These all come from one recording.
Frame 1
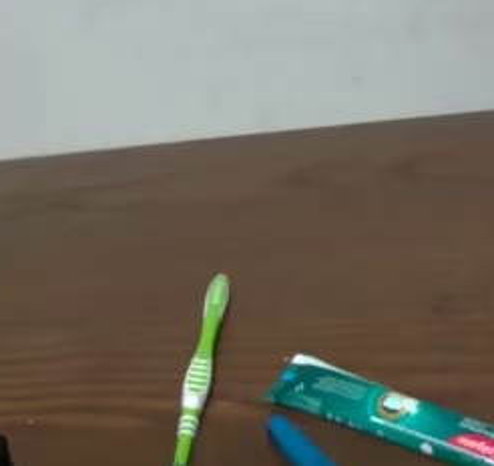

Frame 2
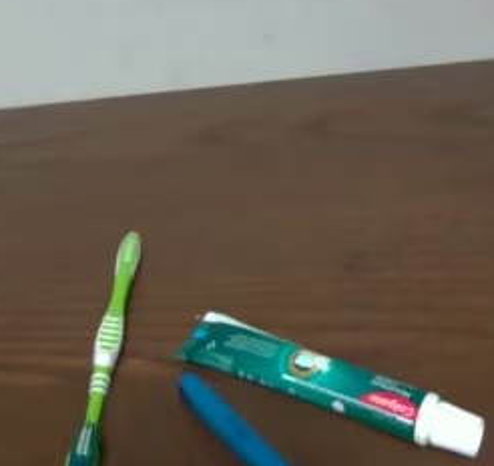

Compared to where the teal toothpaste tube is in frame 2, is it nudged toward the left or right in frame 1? right
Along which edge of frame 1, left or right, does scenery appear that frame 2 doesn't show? left
